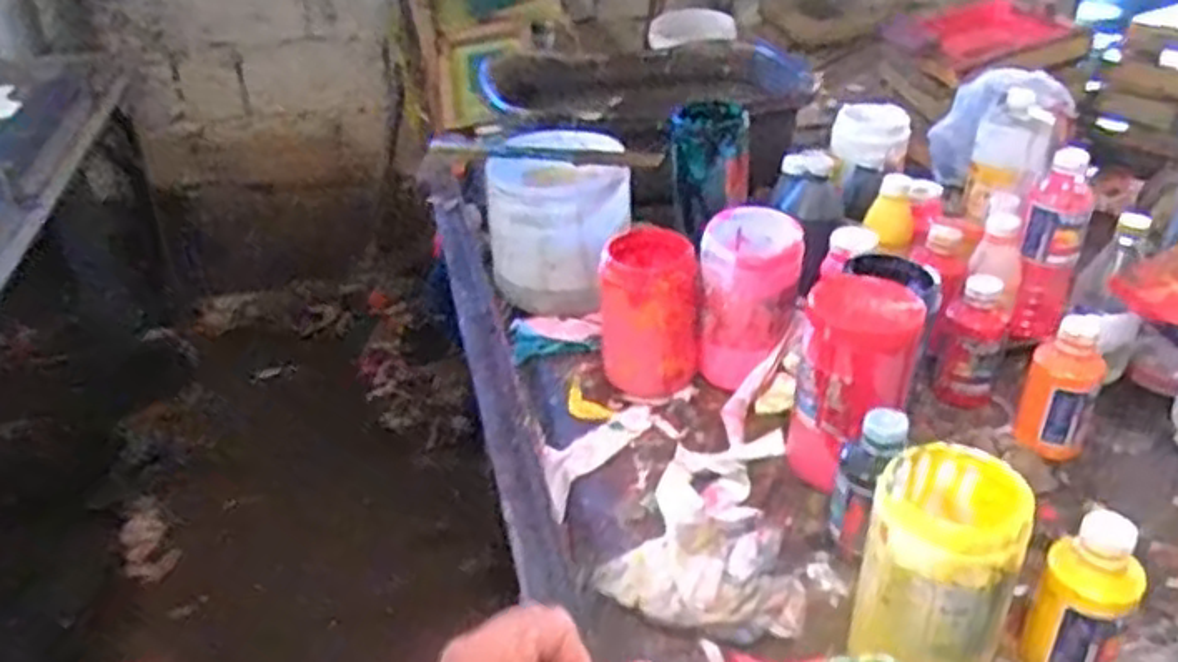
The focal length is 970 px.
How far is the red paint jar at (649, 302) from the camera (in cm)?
97.6
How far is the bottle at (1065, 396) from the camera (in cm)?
85.7
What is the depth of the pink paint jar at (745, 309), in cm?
95.7
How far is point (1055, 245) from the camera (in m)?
0.97
